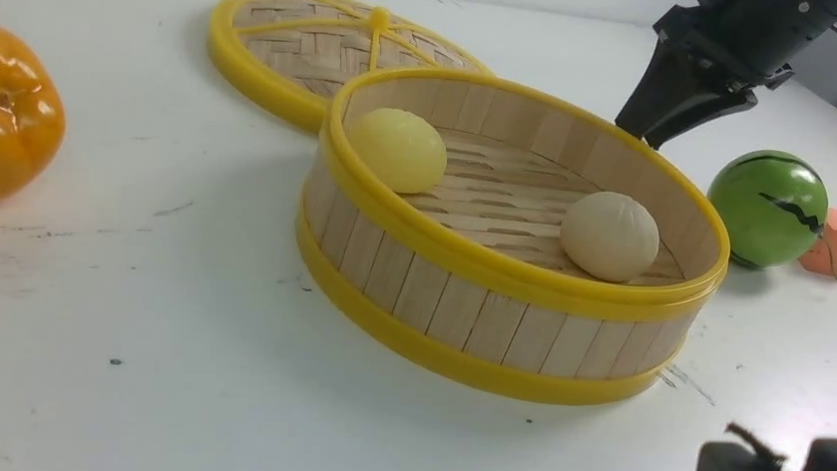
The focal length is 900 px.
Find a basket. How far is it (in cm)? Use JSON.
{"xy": [439, 263], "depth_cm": 39.0}
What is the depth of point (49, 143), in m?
0.40
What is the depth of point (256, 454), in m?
0.34
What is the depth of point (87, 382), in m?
0.34
